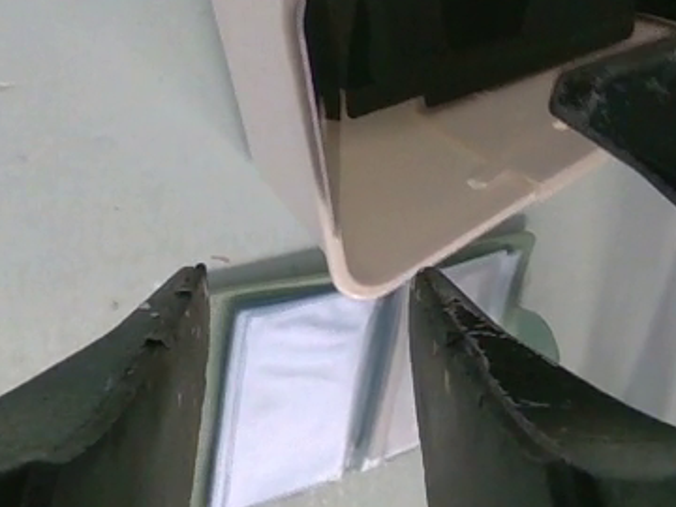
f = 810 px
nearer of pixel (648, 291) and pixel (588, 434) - Pixel (588, 434).
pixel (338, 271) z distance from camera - 20.4 cm.
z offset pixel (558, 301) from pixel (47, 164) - 18.1 cm.
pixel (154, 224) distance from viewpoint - 23.9 cm.
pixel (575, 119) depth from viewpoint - 19.1 cm.
